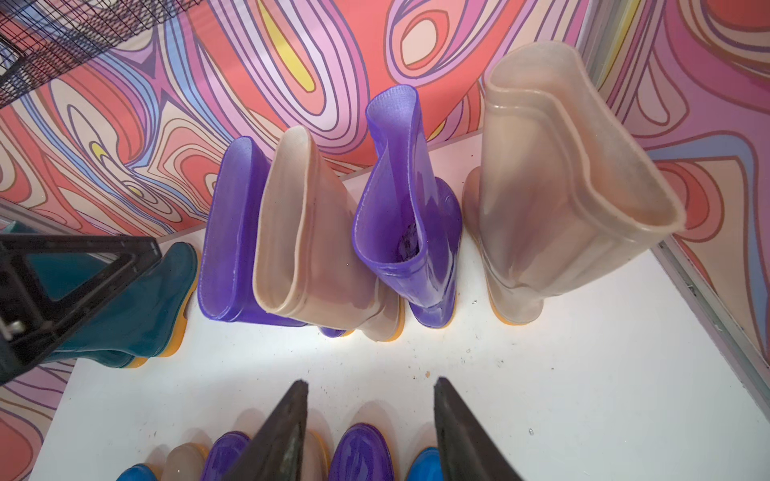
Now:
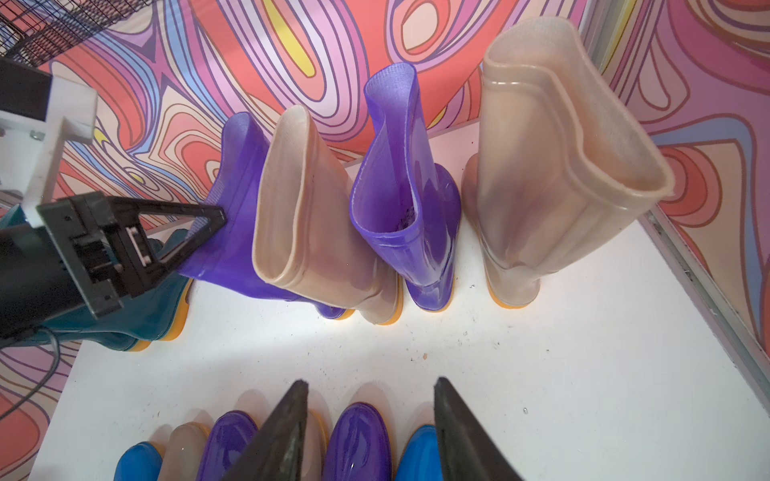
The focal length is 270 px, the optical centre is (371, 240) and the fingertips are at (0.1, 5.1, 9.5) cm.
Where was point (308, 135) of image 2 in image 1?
[309, 156]
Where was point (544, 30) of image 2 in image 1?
[546, 54]
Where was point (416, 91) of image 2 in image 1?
[418, 114]
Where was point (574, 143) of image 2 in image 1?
[580, 172]
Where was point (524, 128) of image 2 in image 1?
[527, 151]
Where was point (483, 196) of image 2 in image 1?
[485, 214]
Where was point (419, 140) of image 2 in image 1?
[420, 156]
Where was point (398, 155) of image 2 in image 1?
[401, 178]
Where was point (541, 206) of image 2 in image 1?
[546, 230]
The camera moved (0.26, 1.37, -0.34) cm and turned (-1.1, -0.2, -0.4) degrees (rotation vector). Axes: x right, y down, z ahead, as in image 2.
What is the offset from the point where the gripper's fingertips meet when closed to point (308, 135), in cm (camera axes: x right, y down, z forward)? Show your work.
Match in image 1: (309, 156)
Lens distortion: small, but non-square pixels can throw off triangulation
Estimated depth ≈ 23.3 cm
Right of the camera ≈ -5.5 cm
Down from the camera ≈ -8.5 cm
From the fingertips = (right, down, depth) − fingertips = (-5.5, -8.5, 23.3) − (0.1, 5.1, 9.5) = (-5.6, -13.6, 13.8) cm
Between the fingers? no
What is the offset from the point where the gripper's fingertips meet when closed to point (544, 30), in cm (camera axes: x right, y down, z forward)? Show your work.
Match in image 1: (546, 54)
Lens distortion: small, but non-square pixels can throw off triangulation
Estimated depth ≈ 20.1 cm
Right of the camera ≈ 12.9 cm
Down from the camera ≈ -14.6 cm
From the fingertips = (right, down, depth) − fingertips = (12.9, -14.6, 20.1) − (0.1, 5.1, 9.5) = (12.8, -19.7, 10.6) cm
Between the fingers? no
